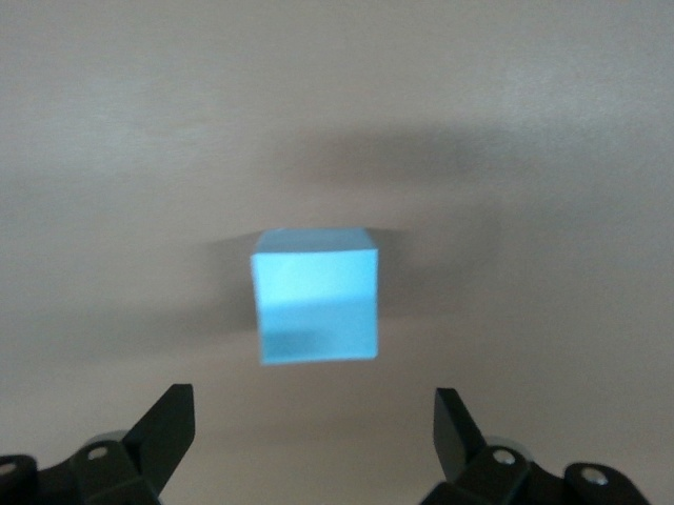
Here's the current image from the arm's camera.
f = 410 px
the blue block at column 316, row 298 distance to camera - 20.9 centimetres
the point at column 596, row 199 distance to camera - 26.9 centimetres
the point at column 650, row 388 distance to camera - 31.0 centimetres
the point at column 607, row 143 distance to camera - 26.0 centimetres
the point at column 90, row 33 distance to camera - 21.9 centimetres
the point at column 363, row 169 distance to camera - 25.0 centimetres
